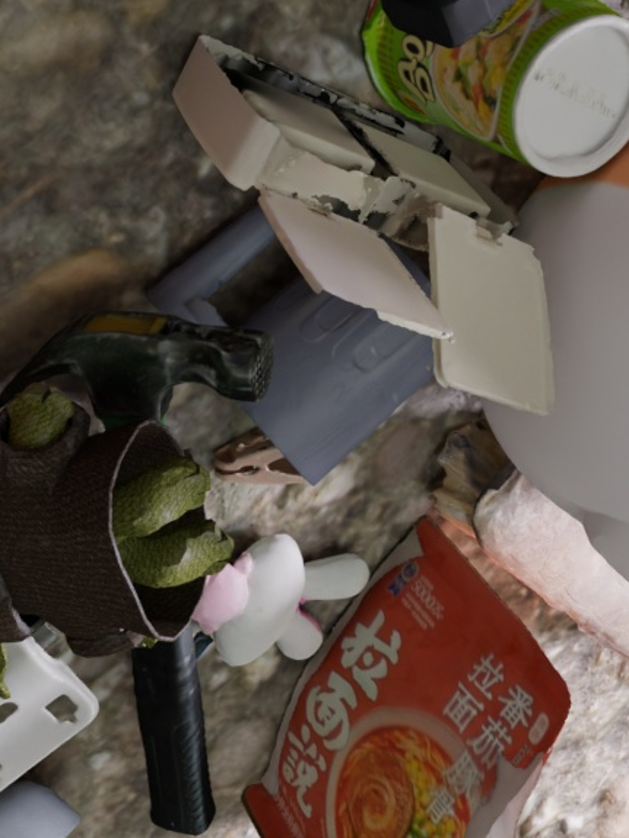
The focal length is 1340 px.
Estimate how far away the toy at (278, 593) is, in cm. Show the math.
Opposite edges: (204, 585), (366, 584)
True size ~ 8.9 cm
Size in pixels = sqrt((366 - 204)**2 + (585 - 584)**2) = 162 px
Distance = focal length * true size / size in pixels = 1340 * 8.9 / 162 = 73.6 cm
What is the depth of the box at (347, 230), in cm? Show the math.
Opposite edges: (174, 83), (553, 364)
True size ~ 19.5 cm
Size in pixels = sqrt((553 - 174)**2 + (364 - 83)**2) = 472 px
Distance = focal length * true size / size in pixels = 1340 * 19.5 / 472 = 55.4 cm
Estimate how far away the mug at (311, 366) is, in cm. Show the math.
Opposite edges: (211, 235), (382, 424)
True size ~ 12.2 cm
Size in pixels = sqrt((382 - 211)**2 + (424 - 235)**2) = 255 px
Distance = focal length * true size / size in pixels = 1340 * 12.2 / 255 = 64.1 cm
